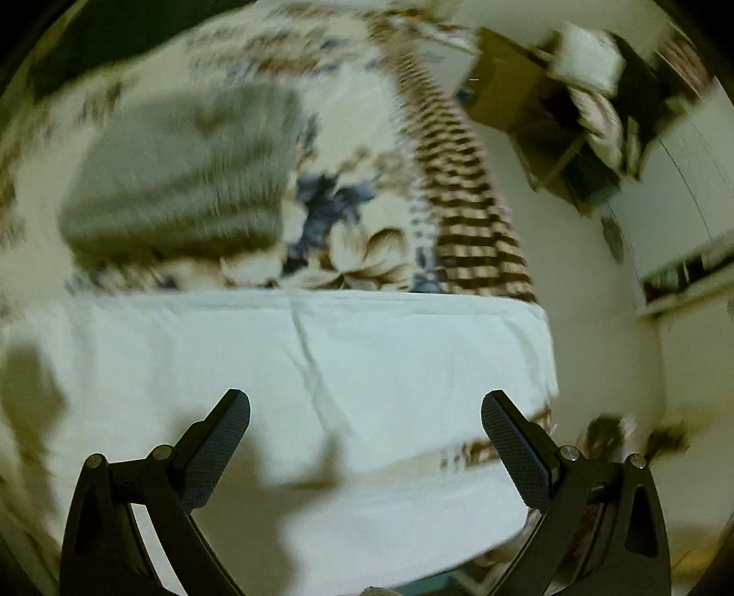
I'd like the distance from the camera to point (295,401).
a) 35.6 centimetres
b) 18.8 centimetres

b

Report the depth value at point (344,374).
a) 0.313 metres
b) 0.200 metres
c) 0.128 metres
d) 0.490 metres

b

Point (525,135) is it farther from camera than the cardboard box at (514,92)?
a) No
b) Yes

b

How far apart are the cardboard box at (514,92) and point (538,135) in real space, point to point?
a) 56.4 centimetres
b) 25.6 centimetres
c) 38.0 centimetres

c

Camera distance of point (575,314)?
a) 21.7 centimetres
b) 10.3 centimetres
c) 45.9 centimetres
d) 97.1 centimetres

d

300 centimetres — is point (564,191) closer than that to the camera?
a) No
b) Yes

b

